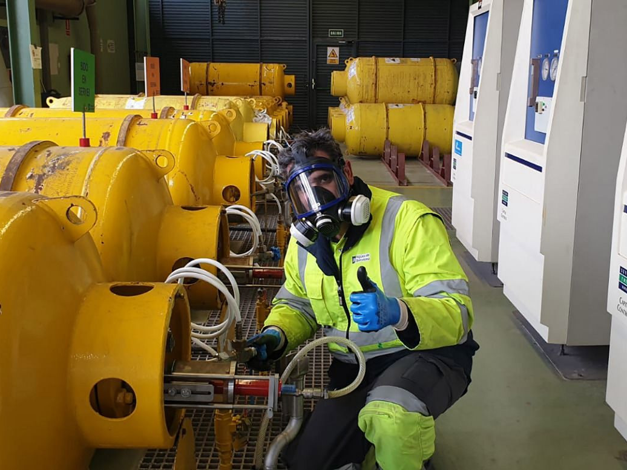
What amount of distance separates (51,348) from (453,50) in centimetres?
1505

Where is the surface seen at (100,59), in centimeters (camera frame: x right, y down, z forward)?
(-395, -325, 1236)

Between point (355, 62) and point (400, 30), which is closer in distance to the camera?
point (355, 62)

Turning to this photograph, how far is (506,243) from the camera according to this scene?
164 inches

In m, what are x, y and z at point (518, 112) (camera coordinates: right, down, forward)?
(1.30, -0.78, 4.16)

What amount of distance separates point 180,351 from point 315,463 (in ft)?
1.90

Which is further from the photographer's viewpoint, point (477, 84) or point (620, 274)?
point (477, 84)

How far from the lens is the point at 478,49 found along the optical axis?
5563 millimetres

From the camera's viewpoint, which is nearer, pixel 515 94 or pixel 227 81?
pixel 515 94

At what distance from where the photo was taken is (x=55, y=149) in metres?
2.70

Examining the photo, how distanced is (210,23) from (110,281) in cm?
1394

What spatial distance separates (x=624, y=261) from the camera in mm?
2523

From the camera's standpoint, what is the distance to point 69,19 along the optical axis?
11053 millimetres

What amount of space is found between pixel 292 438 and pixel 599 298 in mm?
2188

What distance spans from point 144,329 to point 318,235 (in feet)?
2.19

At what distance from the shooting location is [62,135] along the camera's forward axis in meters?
3.77

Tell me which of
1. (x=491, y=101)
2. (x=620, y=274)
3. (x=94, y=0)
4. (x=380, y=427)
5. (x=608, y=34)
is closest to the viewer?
(x=380, y=427)

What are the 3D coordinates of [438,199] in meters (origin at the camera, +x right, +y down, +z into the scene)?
(1.53, -0.43, 8.07)

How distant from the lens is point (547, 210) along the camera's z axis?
11.1 feet

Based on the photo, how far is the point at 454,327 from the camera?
6.66 feet

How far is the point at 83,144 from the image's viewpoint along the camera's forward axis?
3.32m

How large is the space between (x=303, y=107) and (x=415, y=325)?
47.2 feet

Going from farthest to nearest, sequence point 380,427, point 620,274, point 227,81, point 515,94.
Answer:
point 227,81 → point 515,94 → point 620,274 → point 380,427
